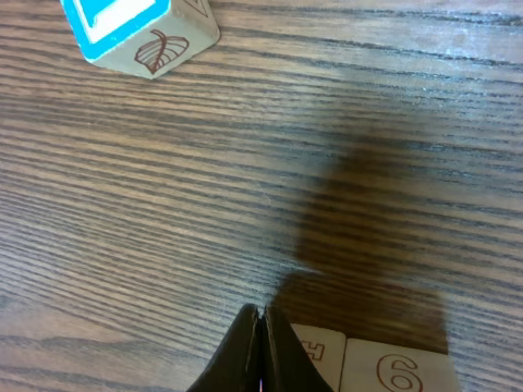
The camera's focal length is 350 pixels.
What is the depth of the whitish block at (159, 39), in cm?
9.9
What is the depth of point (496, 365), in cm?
10.3
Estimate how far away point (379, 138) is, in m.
0.104
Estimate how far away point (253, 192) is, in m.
0.118
